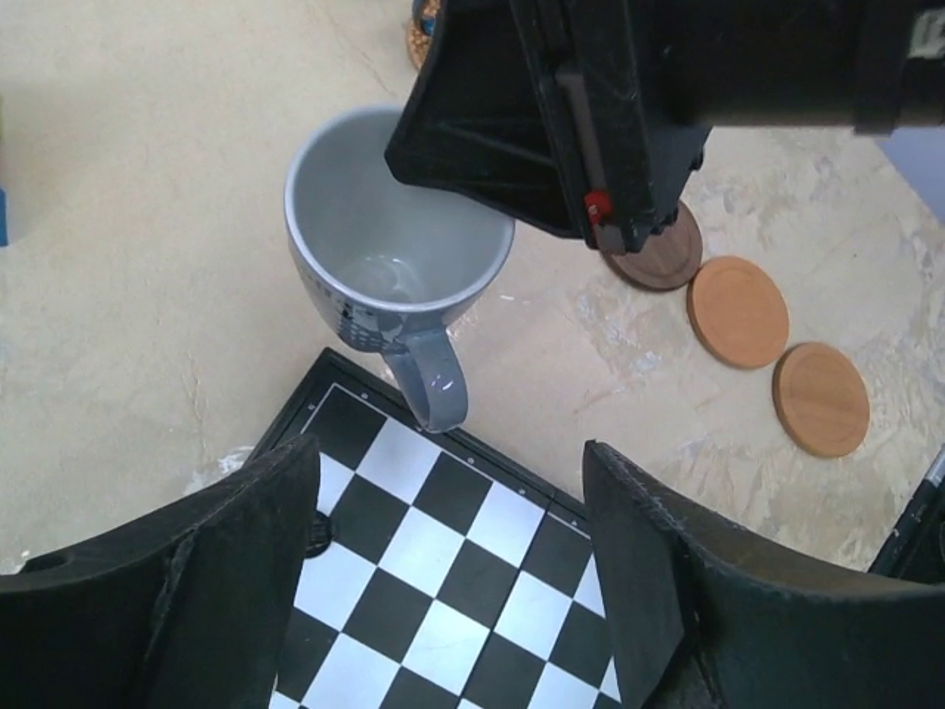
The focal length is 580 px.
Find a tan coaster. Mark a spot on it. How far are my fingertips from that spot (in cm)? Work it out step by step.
Where the fingertips would meet: pixel (450, 454), depth ≈ 14.8 cm
Tan coaster: pixel (821, 399), depth ≈ 44.2 cm
Ahead = object depth − fingertip depth = 44.2 − 14.8 = 29.4 cm
Right of the fingertips ≈ 27.1 cm
Down from the fingertips ≈ 0.7 cm
Straight-line distance = √(ahead² + right² + down²) = √(29.4² + 27.1² + 0.7²) = 40.0 cm
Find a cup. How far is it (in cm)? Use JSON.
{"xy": [394, 259], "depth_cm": 22.9}
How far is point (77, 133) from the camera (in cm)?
33.2
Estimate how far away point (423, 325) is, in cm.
17.4
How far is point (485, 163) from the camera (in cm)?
16.7
